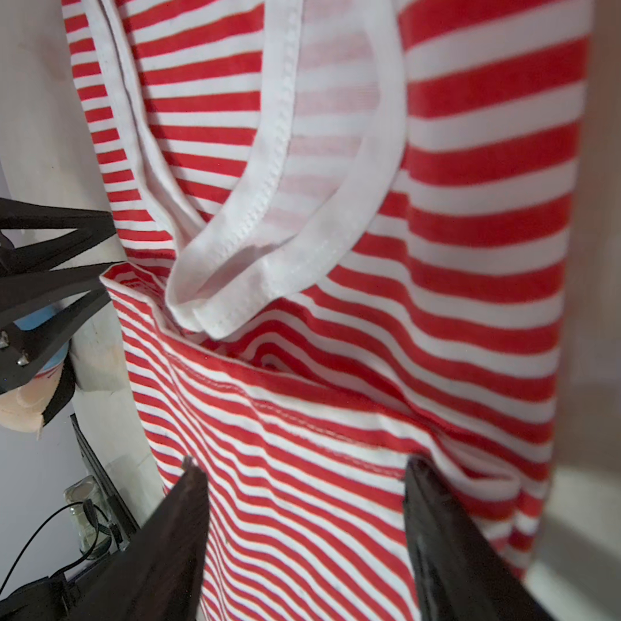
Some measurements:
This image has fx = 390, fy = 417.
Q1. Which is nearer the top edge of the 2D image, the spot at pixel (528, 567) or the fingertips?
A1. the fingertips

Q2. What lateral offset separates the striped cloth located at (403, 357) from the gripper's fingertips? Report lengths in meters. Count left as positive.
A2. -0.022

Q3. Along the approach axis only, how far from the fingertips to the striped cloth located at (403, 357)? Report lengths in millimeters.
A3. 11

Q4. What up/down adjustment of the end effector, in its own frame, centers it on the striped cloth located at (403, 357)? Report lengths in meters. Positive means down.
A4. -0.029

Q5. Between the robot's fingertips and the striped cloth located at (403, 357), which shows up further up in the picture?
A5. the striped cloth located at (403, 357)

